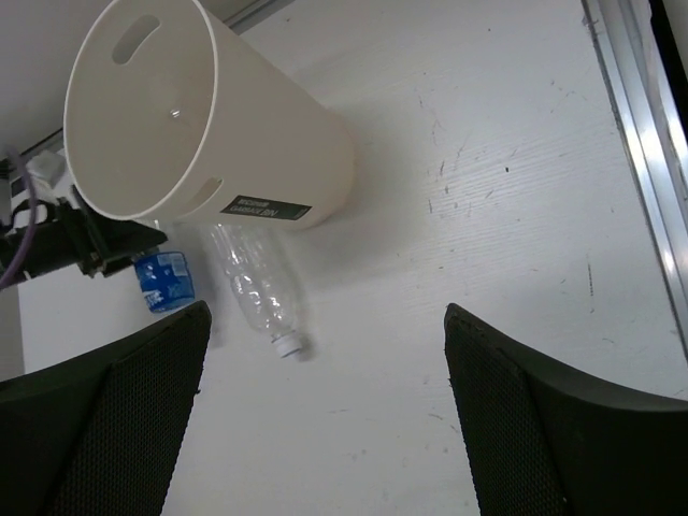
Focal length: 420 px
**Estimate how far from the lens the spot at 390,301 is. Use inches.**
The spot at 390,301 appears at a camera distance of 19.2 inches.

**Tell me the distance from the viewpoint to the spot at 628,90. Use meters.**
The distance from the camera to the spot at 628,90 is 0.390 meters.

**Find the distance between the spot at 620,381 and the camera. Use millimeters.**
Seen from the camera, the spot at 620,381 lies at a depth of 378 millimeters.

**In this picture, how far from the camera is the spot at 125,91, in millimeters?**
The spot at 125,91 has a depth from the camera of 411 millimeters.

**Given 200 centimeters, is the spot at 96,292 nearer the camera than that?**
yes

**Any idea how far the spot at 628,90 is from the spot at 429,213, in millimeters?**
Measured in 3D, the distance from the spot at 628,90 to the spot at 429,213 is 217 millimeters.

